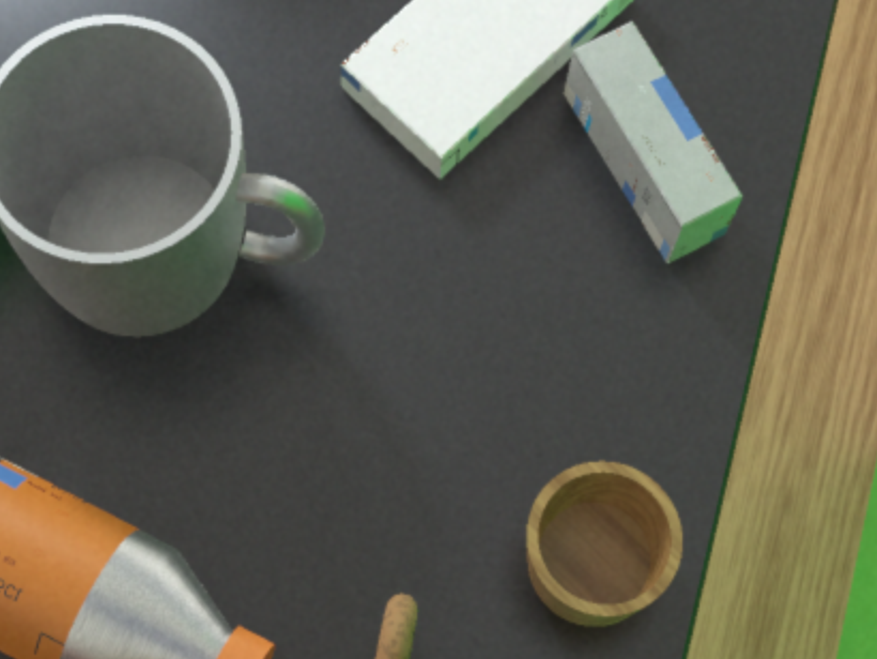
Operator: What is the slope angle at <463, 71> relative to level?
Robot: 0 deg
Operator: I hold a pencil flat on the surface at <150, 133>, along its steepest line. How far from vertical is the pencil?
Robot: 8 deg
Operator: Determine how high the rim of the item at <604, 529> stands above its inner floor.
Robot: 34 millimetres
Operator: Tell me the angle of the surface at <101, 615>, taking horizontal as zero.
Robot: 10 deg
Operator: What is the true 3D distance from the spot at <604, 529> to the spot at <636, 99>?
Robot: 151 millimetres
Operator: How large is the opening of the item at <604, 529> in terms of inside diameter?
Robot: 44 millimetres
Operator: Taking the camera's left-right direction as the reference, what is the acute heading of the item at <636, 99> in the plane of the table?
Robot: 62 deg
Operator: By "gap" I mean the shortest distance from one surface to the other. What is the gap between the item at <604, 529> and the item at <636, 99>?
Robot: 87 millimetres
